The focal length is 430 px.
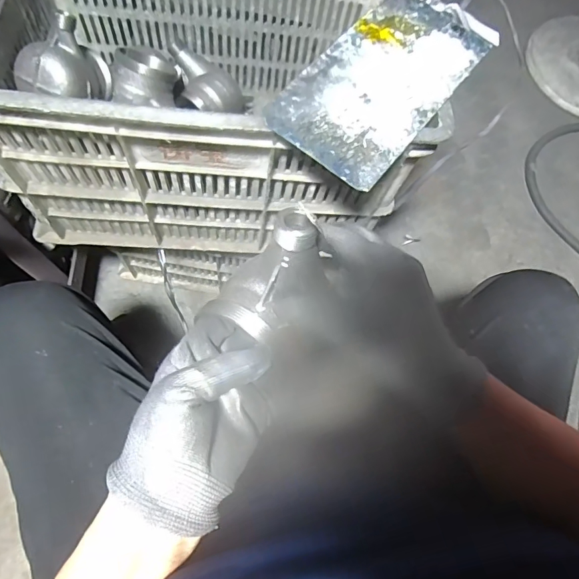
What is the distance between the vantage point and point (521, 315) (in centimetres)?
43.1

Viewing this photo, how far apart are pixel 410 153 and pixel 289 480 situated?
12.16 inches

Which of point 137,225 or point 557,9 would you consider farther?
point 557,9

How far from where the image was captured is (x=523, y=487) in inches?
9.17

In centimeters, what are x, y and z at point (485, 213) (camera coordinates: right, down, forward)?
(45.1, -17.6, 98.7)

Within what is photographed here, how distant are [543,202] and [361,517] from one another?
3.311 feet

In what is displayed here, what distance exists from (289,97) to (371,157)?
91 millimetres

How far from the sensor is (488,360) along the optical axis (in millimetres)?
439

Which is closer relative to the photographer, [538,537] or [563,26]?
[538,537]

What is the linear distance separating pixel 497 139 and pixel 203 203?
904mm

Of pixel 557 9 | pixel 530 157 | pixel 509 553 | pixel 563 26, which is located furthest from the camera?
pixel 557 9

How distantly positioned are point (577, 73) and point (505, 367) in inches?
42.50

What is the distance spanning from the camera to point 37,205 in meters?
0.496

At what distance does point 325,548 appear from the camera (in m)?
0.219

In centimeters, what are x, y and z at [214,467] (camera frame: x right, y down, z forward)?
(-4.3, 10.2, 24.4)

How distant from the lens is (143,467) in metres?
0.224

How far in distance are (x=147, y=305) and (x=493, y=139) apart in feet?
3.061

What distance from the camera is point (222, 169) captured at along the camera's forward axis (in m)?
0.443

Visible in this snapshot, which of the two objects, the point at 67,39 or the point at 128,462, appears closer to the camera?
the point at 128,462

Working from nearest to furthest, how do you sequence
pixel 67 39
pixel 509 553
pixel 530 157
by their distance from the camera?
pixel 509 553, pixel 67 39, pixel 530 157

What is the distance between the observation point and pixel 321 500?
0.799ft

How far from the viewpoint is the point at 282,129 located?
0.364m

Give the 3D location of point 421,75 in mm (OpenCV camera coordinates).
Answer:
(126, -205, 408)
